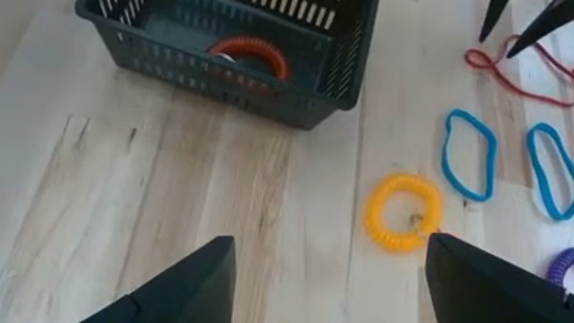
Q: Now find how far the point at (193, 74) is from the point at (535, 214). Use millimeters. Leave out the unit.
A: 244
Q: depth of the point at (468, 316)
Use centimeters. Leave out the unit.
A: 8.6
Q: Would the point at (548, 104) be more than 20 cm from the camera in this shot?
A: Yes.
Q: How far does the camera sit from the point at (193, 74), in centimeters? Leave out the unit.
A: 27.4
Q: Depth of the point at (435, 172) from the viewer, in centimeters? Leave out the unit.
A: 31.5
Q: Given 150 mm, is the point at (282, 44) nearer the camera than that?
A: No.
